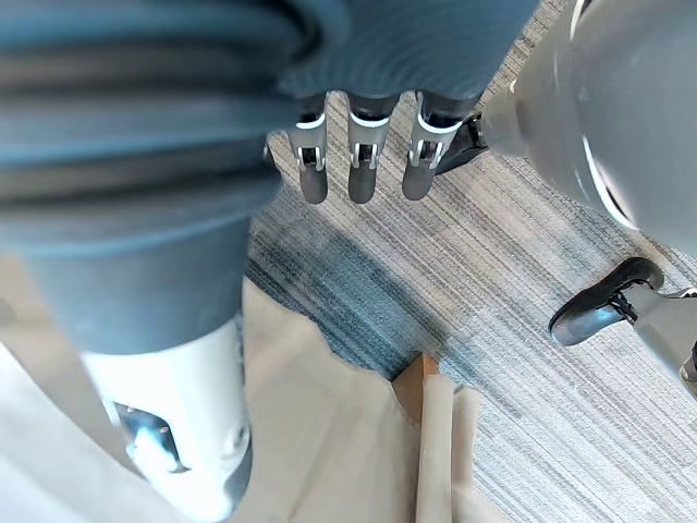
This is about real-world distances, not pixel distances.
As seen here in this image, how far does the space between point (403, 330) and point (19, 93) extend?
0.638m

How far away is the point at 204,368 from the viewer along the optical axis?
66mm

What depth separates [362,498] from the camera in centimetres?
27.6

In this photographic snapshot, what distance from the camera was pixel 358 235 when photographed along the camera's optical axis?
614 millimetres

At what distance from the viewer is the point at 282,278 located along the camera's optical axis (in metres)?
0.655

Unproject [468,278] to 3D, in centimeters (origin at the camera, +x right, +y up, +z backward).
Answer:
(23.6, -0.8, -60.3)

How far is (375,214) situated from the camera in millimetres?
600

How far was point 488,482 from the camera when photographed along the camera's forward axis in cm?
68.8

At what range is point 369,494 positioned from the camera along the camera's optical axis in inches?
11.13

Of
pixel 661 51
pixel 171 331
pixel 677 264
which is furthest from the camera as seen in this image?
pixel 677 264

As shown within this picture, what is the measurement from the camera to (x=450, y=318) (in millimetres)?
624

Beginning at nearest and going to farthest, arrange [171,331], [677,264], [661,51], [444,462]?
1. [171,331]
2. [661,51]
3. [444,462]
4. [677,264]

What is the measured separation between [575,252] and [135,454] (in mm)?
673

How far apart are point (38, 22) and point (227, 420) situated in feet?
0.243

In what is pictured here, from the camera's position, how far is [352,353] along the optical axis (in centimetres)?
66.7

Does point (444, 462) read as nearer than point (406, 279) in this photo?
Yes

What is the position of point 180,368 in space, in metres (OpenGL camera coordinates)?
(-0.031, -0.018, -0.063)

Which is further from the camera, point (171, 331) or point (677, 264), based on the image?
point (677, 264)

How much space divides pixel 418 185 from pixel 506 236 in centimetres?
48.5

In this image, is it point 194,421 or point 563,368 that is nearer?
point 194,421

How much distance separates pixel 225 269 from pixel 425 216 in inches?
22.21

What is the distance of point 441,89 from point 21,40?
3.04 inches

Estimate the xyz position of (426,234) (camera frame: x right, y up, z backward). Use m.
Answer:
(0.157, 0.071, -0.596)
